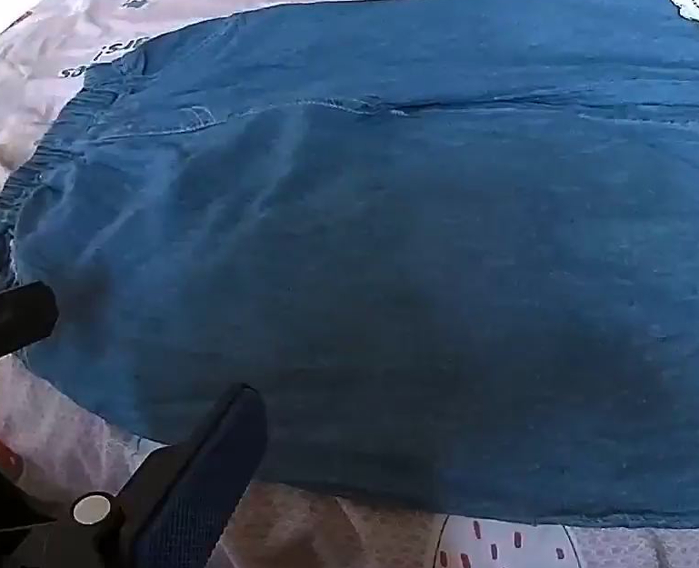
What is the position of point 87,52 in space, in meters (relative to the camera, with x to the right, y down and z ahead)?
(-0.276, -0.216, 0.480)

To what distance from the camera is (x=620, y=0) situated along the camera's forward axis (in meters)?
0.337

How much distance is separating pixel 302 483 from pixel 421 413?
4.6 cm

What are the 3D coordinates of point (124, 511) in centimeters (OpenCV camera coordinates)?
(-3.6, 3.5, 7.6)

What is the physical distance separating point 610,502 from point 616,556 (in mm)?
23

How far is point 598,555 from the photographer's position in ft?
0.491

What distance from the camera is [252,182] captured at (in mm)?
256

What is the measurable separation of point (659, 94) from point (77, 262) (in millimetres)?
308

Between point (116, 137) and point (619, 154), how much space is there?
11.10 inches

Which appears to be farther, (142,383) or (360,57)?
(360,57)

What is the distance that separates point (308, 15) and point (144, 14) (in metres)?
0.236

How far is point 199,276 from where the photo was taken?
229mm

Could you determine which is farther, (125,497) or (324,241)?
(324,241)

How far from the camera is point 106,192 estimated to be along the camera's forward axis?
27.6 cm

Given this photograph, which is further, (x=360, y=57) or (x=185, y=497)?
(x=360, y=57)

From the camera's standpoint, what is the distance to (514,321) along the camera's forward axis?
0.182m

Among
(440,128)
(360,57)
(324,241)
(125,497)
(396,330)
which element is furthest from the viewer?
(360,57)

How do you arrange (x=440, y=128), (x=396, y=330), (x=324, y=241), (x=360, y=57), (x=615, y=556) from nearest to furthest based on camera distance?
(x=615, y=556)
(x=396, y=330)
(x=324, y=241)
(x=440, y=128)
(x=360, y=57)

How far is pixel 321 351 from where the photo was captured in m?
0.195

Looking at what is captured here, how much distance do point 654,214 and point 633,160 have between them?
0.115ft

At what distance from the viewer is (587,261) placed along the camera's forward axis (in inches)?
7.39

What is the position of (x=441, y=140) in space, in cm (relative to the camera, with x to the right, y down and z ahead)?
(4.1, -6.6, 24.9)

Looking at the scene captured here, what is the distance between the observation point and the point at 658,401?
0.152 metres
